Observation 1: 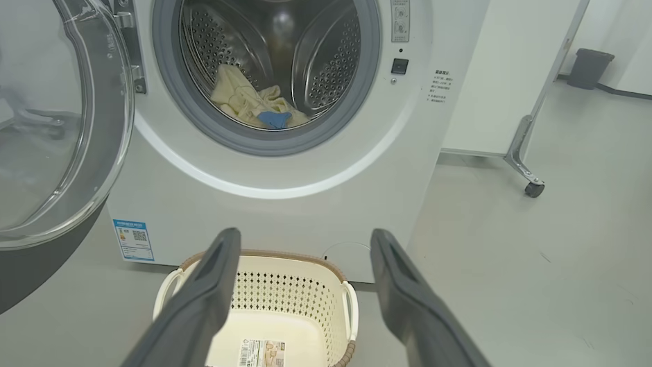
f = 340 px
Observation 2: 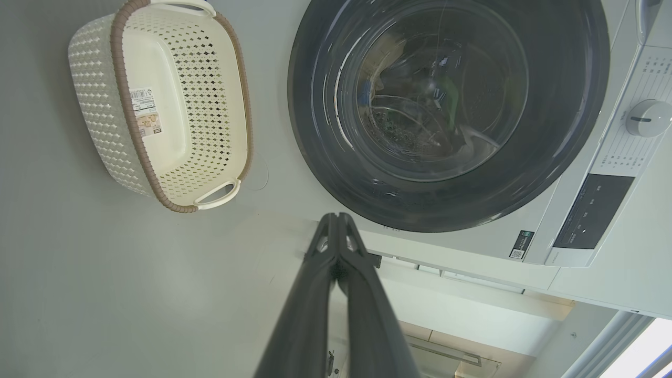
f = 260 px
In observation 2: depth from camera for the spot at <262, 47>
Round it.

~19 in

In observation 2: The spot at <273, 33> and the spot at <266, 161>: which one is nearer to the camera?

the spot at <273, 33>

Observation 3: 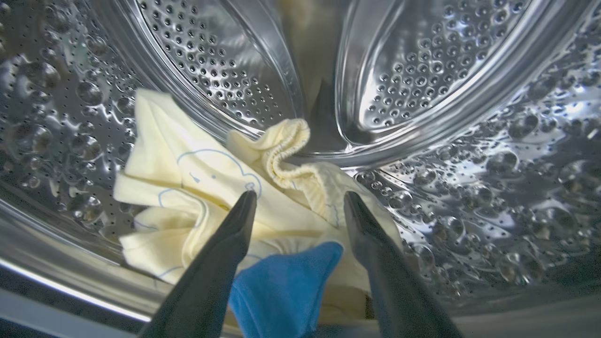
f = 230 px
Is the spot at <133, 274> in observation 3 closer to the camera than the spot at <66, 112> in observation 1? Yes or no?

yes

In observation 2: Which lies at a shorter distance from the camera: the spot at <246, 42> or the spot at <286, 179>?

the spot at <246, 42>

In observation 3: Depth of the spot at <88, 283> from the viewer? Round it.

~5 in

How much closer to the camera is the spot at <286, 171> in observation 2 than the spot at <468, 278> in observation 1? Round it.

11 in

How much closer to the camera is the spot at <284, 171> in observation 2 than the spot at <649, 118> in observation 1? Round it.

78 in

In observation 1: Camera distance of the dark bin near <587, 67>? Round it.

~132 in

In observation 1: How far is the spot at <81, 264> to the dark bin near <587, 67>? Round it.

~168 in

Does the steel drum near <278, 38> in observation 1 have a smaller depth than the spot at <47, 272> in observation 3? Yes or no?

no

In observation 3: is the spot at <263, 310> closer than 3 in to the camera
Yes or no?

no

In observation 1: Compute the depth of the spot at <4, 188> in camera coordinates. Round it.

~12 in

